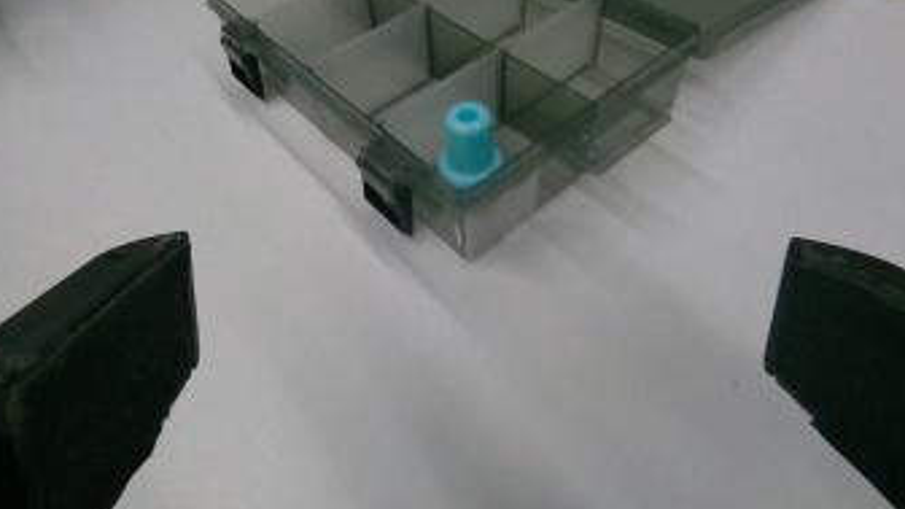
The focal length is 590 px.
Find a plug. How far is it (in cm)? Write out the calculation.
Location: (470, 144)
Edges: (439, 151), (494, 137)
Apparent span = √((494 - 439)² + (151 - 137)²) = 57 px
True span ≈ 2.2 cm
Depth = focal length × true span / apparent span = 590 × 2.2 / 57 = 22.8 cm
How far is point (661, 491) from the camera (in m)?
0.162
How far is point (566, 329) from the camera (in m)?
0.197
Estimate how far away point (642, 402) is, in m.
0.179
